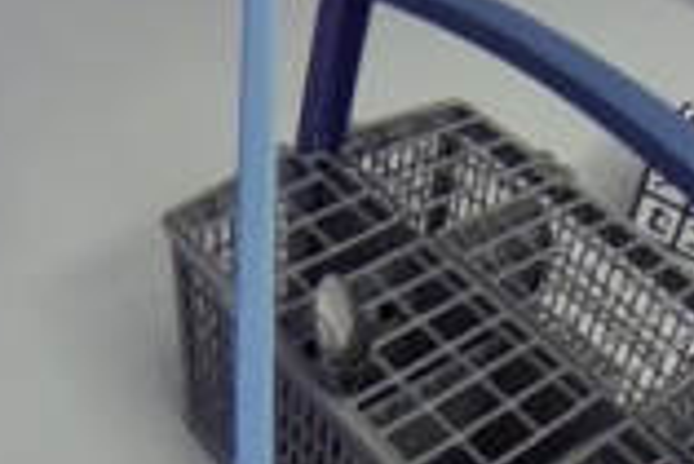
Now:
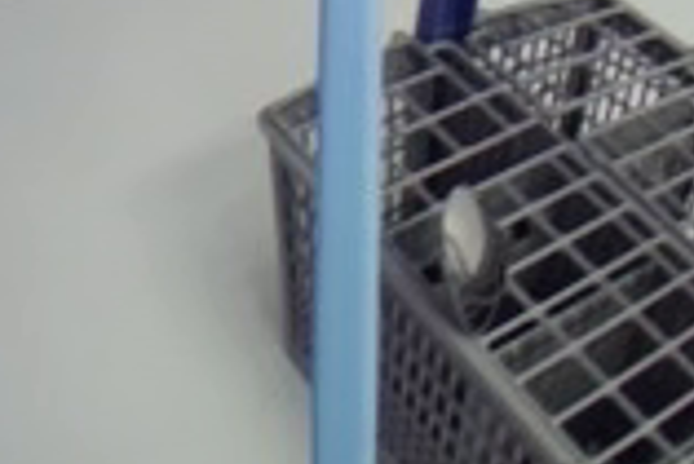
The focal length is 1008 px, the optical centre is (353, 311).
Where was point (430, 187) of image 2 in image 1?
[307, 277]
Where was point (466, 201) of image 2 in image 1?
[336, 288]
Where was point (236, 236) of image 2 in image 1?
[140, 325]
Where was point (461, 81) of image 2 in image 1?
[335, 187]
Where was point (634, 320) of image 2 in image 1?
[480, 383]
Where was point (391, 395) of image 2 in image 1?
[280, 456]
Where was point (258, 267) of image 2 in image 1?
[160, 352]
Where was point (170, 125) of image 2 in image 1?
[79, 225]
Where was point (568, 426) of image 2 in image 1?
out of view
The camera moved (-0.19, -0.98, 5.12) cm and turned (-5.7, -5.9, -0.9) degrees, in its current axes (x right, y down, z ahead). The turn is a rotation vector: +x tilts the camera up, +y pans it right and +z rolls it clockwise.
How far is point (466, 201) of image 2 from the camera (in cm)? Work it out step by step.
In image 1: (336, 288)
Lens distortion: small
Without the rotation = (336, 288) rotated by (5.7, 5.9, 0.9) degrees = (442, 187)
Shift in x = 442 − 466 = -24 px
Pixels from centre = 442 − 353 = 89 px
Depth = (focal length × move right − pixels from centre × move ahead) ÷ shift = (1008 × (-0.19) − 89 × 5.12) ÷ (-24) = (-191.52 − 455.68) ÷ (-24) = -647.2 ÷ (-24) = 27.0 cm
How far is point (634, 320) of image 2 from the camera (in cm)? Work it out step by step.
In image 1: (480, 383)
Lens distortion: too large to triangulate
Depth ≈ 25.5 cm
